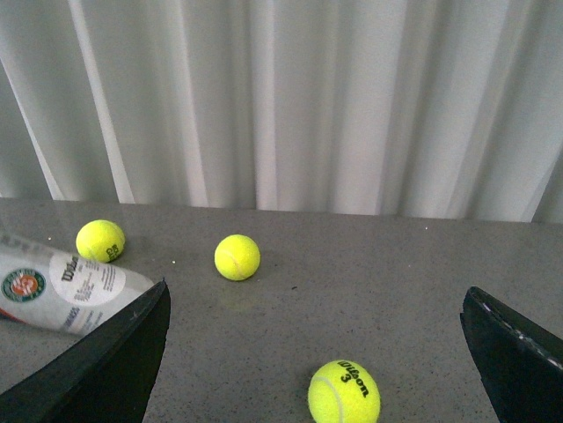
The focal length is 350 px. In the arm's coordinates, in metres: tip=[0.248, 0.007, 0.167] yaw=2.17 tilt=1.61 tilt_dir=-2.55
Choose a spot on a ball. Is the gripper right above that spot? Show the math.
Ball: pixel (343, 389)
Where the gripper would land: below the picture
Offset right in the picture: about 0.041 m
Offset up in the picture: about 0.124 m
Picture right, in the arm's axes = (cos(yaw), sin(yaw)) = (cos(2.17), sin(2.17)) = (-0.564, 0.826)
Picture up, in the arm's axes = (-sin(yaw), cos(yaw)) = (-0.826, -0.564)
Move = offset right * picture right + offset up * picture up = 0.041 * (-0.564, 0.826) + 0.124 * (-0.826, -0.564) = (-0.126, -0.036) m
New position = tip + move = (0.248, 0.007) + (-0.126, -0.036) = (0.122, -0.029) m
Length of the move = sqrt((-0.126)^2 + (-0.036)^2) = 0.131 m
Lined up (within 0.02 m)? 0.131 >= 0.02, so no
